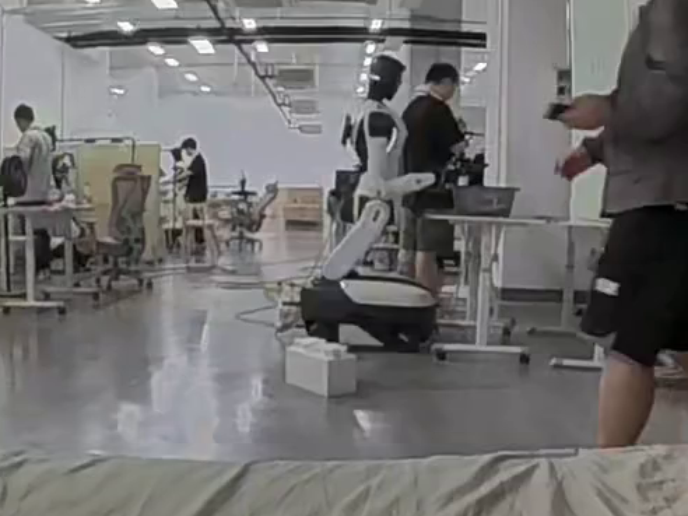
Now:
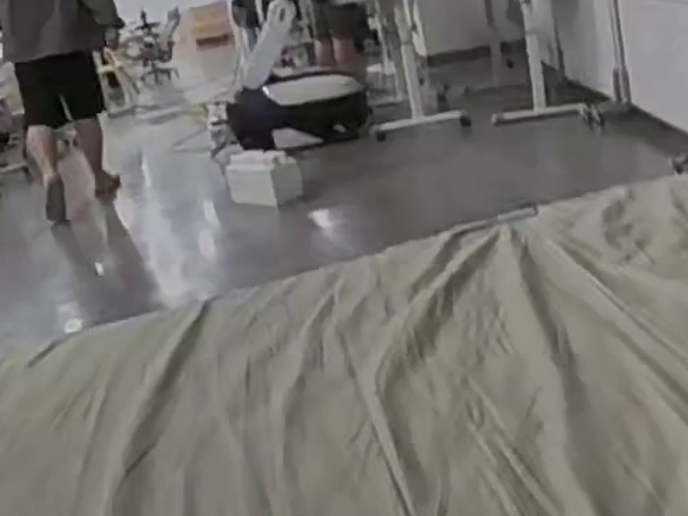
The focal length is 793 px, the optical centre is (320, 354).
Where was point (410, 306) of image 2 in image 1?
[441, 513]
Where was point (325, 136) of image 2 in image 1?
[388, 341]
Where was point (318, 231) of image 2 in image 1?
[358, 430]
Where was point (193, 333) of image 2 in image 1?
[232, 487]
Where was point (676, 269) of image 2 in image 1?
out of view
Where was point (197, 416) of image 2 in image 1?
out of view
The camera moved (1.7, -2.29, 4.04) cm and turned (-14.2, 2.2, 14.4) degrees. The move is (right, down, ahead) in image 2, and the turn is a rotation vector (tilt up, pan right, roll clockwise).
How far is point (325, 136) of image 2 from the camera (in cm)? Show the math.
Same point in image 1: (388, 341)
Lens distortion: small
Corrected for the turn = (388, 341) rotated by (14.2, -2.2, -14.4) degrees = (329, 128)
Parallax in y = 128 - 136 = -8 px, too small to triangulate
Estimated depth ~ 390.4 cm
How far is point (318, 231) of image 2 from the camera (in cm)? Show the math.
Same point in image 1: (358, 430)
Lens distortion: small
Corrected for the turn = (358, 430) rotated by (14.2, -2.2, -14.4) degrees = (321, 226)
Parallax in y = 226 - 231 = -5 px, too small to triangulate
Estimated depth ~ 277.2 cm
